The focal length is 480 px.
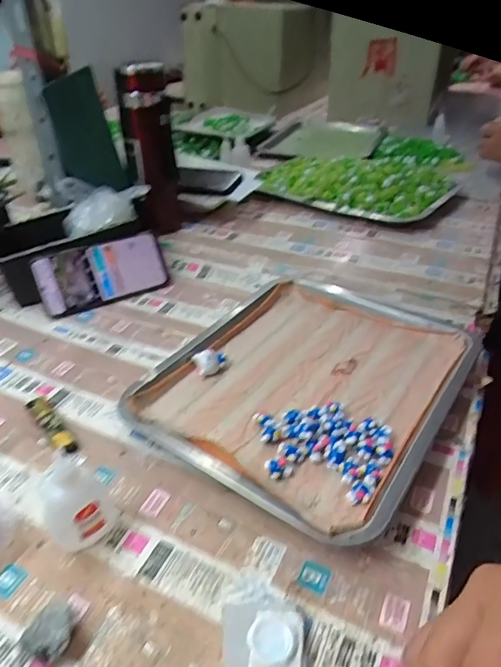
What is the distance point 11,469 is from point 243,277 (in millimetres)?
357

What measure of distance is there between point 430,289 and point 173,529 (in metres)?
0.390

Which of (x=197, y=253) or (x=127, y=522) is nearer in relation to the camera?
(x=127, y=522)

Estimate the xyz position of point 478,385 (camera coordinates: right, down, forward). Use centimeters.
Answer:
(22.4, 5.2, 47.0)

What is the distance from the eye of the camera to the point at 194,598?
0.325 meters

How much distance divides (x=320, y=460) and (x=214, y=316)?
24.9cm

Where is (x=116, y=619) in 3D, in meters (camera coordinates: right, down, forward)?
(-0.087, 0.186, 0.312)

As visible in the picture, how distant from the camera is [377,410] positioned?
45.5cm

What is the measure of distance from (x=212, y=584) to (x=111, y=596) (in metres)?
0.069

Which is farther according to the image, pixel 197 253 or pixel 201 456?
pixel 197 253

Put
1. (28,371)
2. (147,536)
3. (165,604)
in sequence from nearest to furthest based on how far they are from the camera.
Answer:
(165,604)
(147,536)
(28,371)

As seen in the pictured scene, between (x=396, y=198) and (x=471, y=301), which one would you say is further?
(x=396, y=198)

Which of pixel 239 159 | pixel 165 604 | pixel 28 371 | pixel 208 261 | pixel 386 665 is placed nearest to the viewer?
pixel 386 665

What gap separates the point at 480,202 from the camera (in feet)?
2.347

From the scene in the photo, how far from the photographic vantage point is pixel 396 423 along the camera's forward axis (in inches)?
17.19

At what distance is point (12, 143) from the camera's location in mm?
833

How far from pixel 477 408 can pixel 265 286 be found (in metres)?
0.275

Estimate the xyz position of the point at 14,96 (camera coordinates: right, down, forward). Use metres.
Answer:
(-0.383, -0.386, 0.778)

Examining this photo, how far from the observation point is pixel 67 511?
332mm

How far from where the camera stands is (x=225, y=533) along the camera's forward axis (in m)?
0.362

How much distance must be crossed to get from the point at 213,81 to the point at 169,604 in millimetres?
1305

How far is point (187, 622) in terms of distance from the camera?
31.2 cm

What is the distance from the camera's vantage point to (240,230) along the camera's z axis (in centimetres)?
71.6
